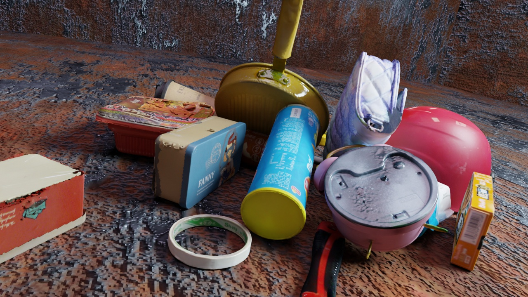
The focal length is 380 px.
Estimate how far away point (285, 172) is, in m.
0.455
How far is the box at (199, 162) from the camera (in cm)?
51.8
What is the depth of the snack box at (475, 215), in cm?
47.7
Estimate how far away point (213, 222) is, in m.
0.387
